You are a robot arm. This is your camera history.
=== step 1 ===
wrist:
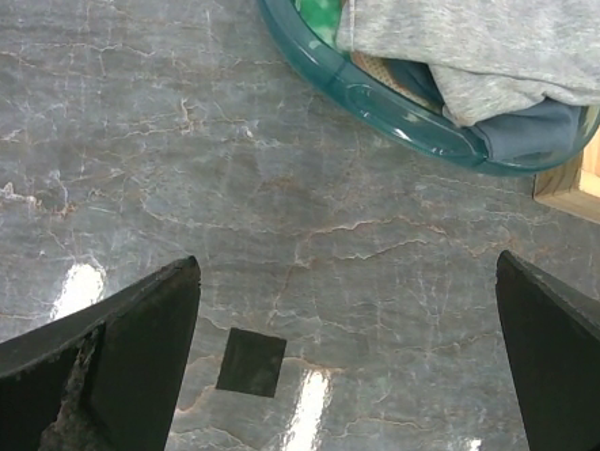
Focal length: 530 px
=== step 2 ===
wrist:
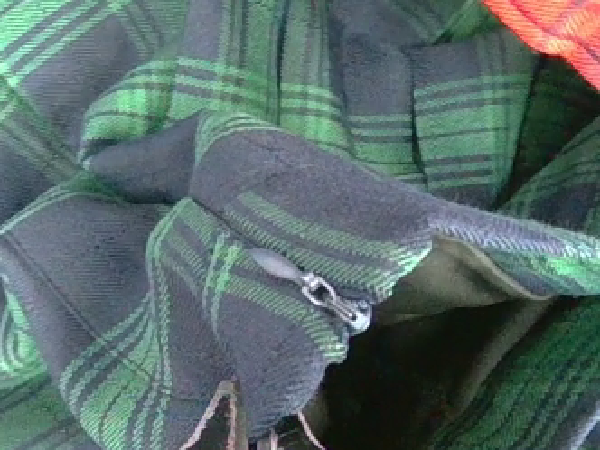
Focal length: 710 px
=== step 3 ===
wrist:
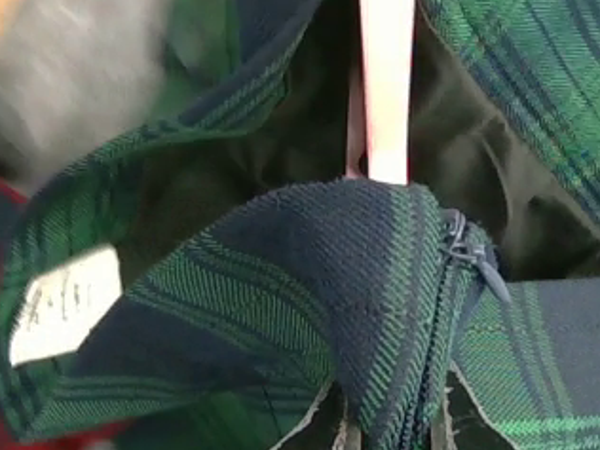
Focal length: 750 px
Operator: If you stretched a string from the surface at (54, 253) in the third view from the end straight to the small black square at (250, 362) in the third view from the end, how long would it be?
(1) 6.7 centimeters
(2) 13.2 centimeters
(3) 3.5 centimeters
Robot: 2
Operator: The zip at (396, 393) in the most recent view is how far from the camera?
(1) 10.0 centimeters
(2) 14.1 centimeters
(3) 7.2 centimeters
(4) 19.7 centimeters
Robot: 1
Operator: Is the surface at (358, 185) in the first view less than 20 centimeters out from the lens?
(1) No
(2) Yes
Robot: 1
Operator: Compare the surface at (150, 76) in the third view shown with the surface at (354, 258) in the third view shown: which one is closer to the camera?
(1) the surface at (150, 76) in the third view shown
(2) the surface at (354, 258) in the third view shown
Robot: 2
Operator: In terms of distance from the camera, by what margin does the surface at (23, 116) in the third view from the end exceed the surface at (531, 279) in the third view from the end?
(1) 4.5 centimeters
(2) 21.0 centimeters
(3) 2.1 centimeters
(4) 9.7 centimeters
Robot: 2
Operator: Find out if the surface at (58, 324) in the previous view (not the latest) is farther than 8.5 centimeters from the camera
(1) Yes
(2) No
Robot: 1
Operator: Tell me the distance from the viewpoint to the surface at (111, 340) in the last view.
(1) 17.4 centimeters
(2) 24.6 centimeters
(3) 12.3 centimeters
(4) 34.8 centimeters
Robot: 1
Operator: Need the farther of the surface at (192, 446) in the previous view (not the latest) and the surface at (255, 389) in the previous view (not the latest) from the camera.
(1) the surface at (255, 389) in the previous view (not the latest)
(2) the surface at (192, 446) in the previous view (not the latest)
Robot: 1
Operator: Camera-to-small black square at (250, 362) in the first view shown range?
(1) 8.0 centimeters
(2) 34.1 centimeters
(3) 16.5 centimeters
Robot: 2
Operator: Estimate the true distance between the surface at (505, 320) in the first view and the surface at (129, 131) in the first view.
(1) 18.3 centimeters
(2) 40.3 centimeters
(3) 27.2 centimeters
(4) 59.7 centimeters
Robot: 3
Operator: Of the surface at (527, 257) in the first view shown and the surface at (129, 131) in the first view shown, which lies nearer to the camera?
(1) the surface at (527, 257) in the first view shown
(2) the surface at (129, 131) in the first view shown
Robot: 2
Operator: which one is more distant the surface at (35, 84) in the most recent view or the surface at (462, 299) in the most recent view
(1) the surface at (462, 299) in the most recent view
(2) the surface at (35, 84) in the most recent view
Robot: 2
